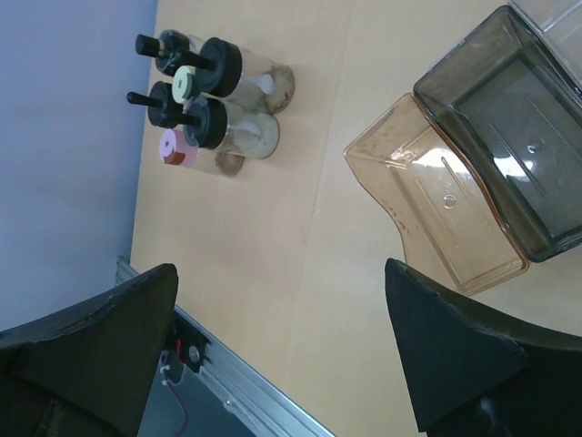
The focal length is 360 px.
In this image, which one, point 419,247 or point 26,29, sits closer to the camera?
point 419,247

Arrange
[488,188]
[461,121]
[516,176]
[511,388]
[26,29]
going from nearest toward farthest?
[511,388] → [488,188] → [516,176] → [461,121] → [26,29]

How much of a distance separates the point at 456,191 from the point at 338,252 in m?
0.15

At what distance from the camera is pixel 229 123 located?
0.42 m

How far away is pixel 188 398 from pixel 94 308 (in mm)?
637

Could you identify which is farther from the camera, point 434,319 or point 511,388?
point 434,319

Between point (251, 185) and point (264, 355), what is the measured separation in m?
0.24

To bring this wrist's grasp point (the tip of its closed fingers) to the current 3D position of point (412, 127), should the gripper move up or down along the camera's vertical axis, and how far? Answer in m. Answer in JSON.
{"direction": "up", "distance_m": 0.104}

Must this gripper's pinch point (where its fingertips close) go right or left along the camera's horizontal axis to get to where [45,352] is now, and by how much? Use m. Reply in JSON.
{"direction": "left", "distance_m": 0.044}

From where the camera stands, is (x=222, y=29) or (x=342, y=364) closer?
(x=342, y=364)

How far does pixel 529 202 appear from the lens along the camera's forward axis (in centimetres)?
28.2

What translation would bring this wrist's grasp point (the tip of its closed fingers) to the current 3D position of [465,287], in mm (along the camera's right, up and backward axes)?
(152, -37, -155)

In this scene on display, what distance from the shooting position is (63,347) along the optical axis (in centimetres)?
7.6

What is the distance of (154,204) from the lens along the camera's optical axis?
738 mm

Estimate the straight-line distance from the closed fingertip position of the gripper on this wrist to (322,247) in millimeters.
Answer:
285

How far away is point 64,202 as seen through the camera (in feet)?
2.47

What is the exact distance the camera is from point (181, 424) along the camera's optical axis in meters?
0.64

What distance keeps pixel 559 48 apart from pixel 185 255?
583 millimetres

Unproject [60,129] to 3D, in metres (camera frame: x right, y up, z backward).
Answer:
(-0.463, 0.182, -0.709)

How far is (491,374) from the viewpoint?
6.7cm

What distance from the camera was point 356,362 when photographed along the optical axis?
0.40m

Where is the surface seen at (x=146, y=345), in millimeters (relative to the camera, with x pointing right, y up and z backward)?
(-48, -41, -116)

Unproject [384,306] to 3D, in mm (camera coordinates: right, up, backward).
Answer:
(95, -89, -374)

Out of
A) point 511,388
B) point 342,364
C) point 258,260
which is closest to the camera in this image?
point 511,388

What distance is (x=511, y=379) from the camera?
0.200ft

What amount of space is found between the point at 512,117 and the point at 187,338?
0.57 metres

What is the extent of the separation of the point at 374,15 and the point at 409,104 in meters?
0.15
